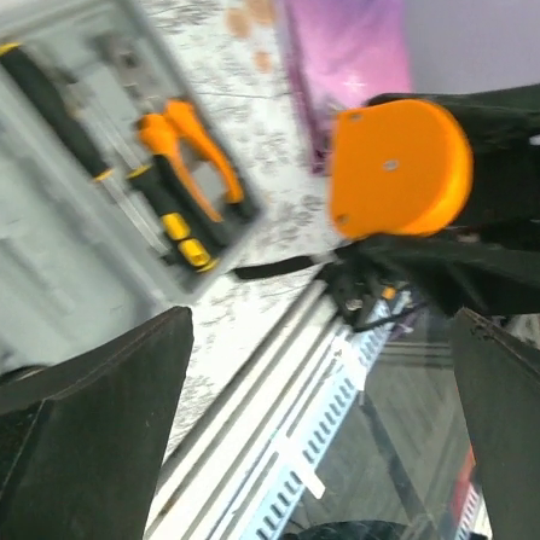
Q: To crop away whatever lies beyond the orange-and-black pliers @ (169, 140), on the side opposite the black-and-orange screwdriver @ (51, 98), which edge of the image would you trim, right or left?
A: right
Q: Is the sign of range_to(the orange-and-black pliers @ (169, 140)) minus range_to(the tape measure @ (400, 169)) positive or negative?
A: positive
Q: If this picture were rotated 180 degrees, would the black-and-orange screwdriver @ (51, 98) end up to the right or left of the orange-and-black pliers @ (169, 140)?
A: right
Q: In a camera frame with z pointing forward, is the z-offset from the orange-and-black pliers @ (169, 140) to the tape measure @ (400, 169) negative or positive?
A: negative
